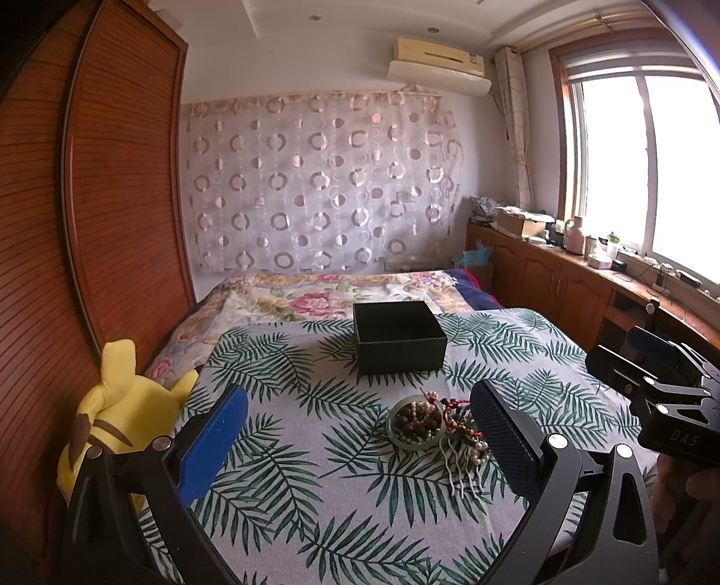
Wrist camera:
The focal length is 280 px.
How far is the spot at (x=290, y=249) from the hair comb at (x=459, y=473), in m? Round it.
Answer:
Around 2.1 m.
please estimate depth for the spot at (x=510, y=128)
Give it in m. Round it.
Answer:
1.7 m or so.
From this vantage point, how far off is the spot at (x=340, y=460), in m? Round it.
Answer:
It's roughly 0.3 m from the lens.
